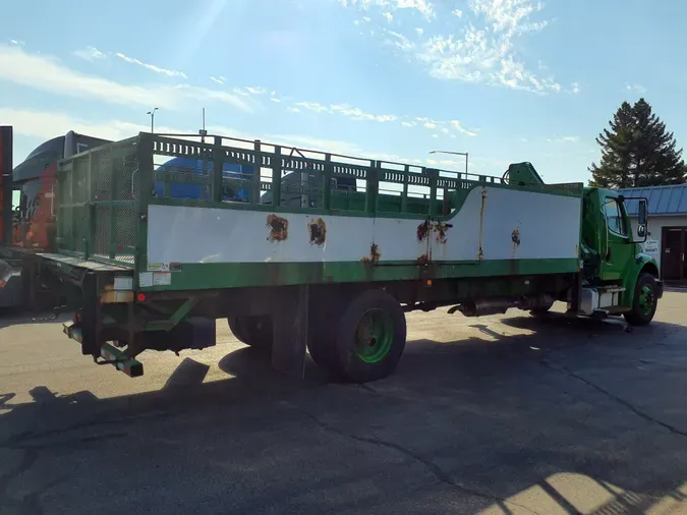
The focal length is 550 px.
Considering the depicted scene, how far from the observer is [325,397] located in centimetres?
592

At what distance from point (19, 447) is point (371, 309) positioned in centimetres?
374

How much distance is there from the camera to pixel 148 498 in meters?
3.56

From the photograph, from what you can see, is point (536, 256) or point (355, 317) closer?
point (355, 317)

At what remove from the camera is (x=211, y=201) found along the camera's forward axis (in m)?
5.07

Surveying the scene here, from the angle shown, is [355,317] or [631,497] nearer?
[631,497]

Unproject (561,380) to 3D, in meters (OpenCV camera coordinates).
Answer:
(2.73, 1.54, 6.88)

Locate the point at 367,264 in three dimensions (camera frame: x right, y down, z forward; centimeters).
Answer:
(28, 8, 625)

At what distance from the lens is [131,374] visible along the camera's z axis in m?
4.80

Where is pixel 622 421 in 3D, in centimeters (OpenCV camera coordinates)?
(270, 159, 532)

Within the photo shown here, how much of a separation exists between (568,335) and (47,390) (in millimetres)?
8465

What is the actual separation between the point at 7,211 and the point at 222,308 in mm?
3309

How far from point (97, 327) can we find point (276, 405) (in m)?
1.90

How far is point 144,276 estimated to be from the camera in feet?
15.5

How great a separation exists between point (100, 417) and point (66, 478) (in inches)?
51.2

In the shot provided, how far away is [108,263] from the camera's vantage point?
17.5 ft

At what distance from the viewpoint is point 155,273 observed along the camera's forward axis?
4.79m

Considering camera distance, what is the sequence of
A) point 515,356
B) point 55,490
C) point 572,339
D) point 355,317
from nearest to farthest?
point 55,490
point 355,317
point 515,356
point 572,339

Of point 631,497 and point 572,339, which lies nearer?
point 631,497

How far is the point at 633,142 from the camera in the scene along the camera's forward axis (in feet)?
164

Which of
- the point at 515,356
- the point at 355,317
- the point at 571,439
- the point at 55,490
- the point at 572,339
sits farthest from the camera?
the point at 572,339

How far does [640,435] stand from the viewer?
4957mm

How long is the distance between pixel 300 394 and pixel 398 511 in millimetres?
2671
